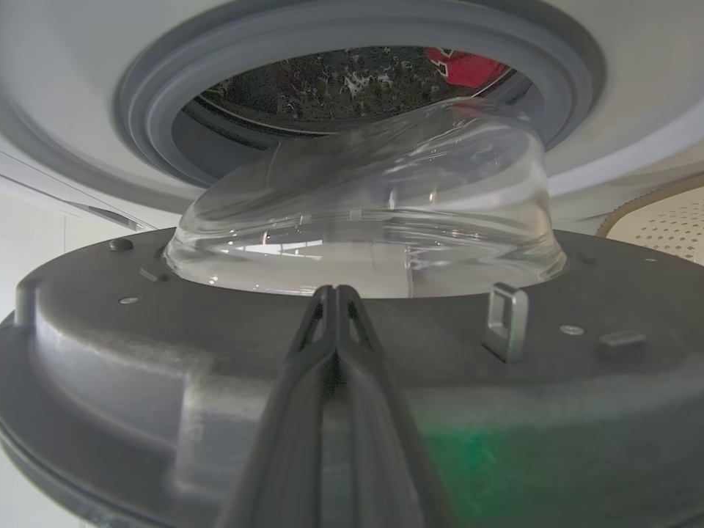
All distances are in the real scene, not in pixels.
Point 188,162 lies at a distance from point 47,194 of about 7 inches.
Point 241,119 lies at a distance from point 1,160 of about 7 inches.
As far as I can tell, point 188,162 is 10 inches from the camera.
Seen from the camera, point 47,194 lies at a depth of 12 inches.
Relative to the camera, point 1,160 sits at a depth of 9 inches.
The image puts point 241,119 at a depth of 12 inches.
